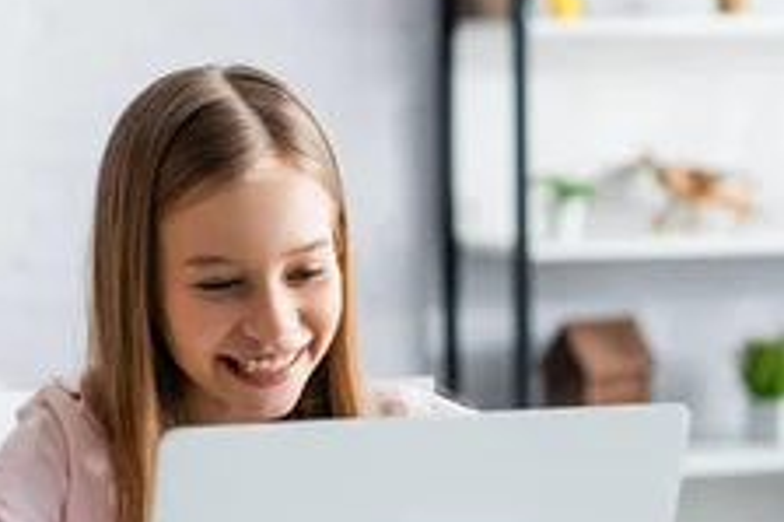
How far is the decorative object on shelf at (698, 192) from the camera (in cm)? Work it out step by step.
Edge pixels: (639, 162), (758, 210)
Physical span ≈ 18.5 cm
Apparent span = √((758 − 639)² + (210 − 162)²) = 128 px
Focal length ≈ 2780 px
Distance = focal length × physical span / apparent span = 2780 × 18.5 / 128 = 401.8 cm
